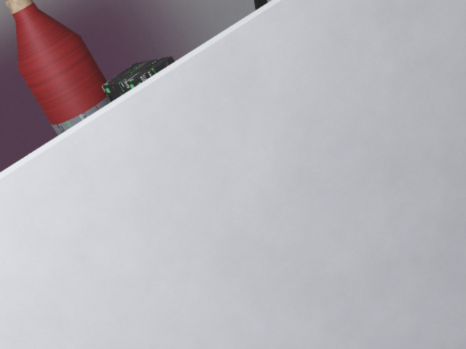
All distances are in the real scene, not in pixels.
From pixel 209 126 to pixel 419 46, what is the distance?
0.703ft

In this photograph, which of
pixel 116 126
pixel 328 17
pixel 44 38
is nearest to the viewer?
pixel 116 126

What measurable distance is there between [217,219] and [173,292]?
0.225 feet

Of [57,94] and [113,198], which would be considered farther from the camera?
[57,94]

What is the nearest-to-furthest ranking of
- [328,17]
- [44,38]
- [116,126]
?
[116,126], [328,17], [44,38]

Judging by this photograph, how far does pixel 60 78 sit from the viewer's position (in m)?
1.09

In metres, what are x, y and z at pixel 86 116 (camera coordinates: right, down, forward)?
(-0.179, -0.071, 1.108)

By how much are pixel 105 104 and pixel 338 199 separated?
1.403 feet

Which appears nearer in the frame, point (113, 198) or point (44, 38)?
point (113, 198)

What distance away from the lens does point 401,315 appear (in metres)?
0.83

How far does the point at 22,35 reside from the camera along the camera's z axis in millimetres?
1093

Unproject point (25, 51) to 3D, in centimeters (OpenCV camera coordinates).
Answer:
(-24.9, -14.7, 109.1)

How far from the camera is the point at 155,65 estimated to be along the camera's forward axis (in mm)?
1058

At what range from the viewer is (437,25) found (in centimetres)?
81.3

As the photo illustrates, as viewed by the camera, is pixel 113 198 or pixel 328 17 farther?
pixel 328 17

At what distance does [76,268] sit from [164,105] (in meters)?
0.14

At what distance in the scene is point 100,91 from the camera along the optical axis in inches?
43.94

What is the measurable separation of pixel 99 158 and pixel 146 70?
38.4 centimetres

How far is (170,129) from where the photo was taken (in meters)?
0.71

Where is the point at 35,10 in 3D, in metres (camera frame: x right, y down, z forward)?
(-0.239, -0.198, 1.096)

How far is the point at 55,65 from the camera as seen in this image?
3.558 feet

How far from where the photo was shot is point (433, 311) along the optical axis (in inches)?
33.38

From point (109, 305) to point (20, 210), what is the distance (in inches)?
4.09
